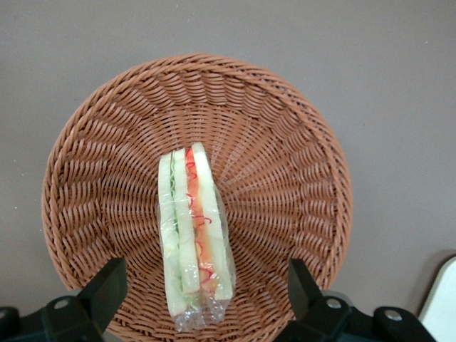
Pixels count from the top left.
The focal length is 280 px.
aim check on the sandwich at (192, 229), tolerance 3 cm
Yes.
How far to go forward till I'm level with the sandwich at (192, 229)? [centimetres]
5.8 cm.
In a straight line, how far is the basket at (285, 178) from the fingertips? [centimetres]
16.2 cm.
